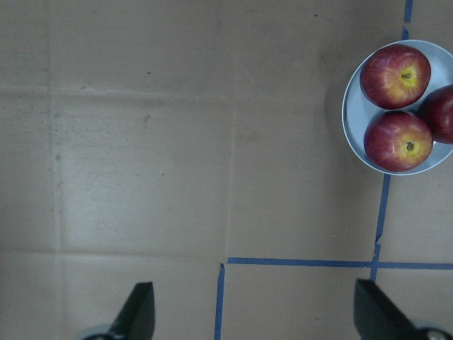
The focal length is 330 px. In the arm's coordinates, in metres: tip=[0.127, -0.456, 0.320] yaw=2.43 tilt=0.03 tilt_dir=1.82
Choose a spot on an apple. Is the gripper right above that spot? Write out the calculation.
Apple: at (395, 76)
Where the gripper would land: (231, 185)
Gap right in the picture ~ 0.195 m
Gap up in the picture ~ 0.141 m
Picture right, in the arm's axes = (cos(yaw), sin(yaw)) = (cos(2.43), sin(2.43)) = (-0.757, 0.653)
Picture up, in the arm's axes = (-sin(yaw), cos(yaw)) = (-0.653, -0.757)
Move = gap right * picture right + gap up * picture up = 0.195 * (-0.757, 0.653) + 0.141 * (-0.653, -0.757) = (-0.240, 0.021) m
Goal = tip + move = (0.127, -0.456) + (-0.240, 0.021) = (-0.113, -0.435) m
Length of the move = sqrt((-0.240)**2 + 0.021**2) = 0.241 m
Lined up (within 0.02 m)? 0.241 >= 0.02, so no
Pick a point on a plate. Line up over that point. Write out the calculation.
Plate: at (359, 110)
Where the gripper would land: (231, 185)
Gap right in the picture ~ 0.181 m
Gap up in the picture ~ 0.106 m
Picture right, in the arm's axes = (cos(yaw), sin(yaw)) = (cos(2.43), sin(2.43)) = (-0.757, 0.653)
Picture up, in the arm's axes = (-sin(yaw), cos(yaw)) = (-0.653, -0.757)
Move = gap right * picture right + gap up * picture up = 0.181 * (-0.757, 0.653) + 0.106 * (-0.653, -0.757) = (-0.206, 0.038) m
Goal = tip + move = (0.127, -0.456) + (-0.206, 0.038) = (-0.079, -0.418) m
Length of the move = sqrt((-0.206)**2 + 0.038**2) = 0.209 m
Lined up before the move (within 0.02 m)? 0.209 >= 0.02, so no
